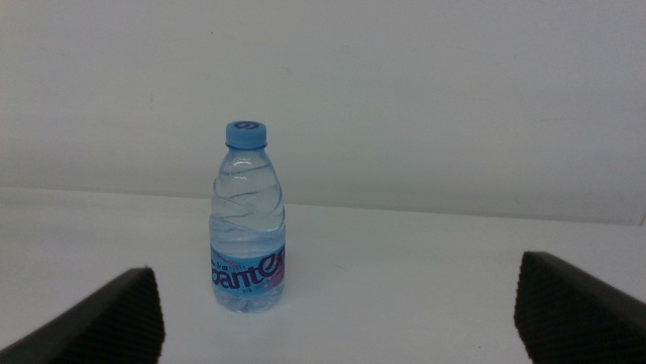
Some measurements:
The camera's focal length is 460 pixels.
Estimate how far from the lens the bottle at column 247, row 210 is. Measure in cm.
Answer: 36.3 cm
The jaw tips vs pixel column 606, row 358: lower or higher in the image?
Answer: higher
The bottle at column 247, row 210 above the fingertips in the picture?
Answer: yes
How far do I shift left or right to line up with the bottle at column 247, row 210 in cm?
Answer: left: 6.7 cm
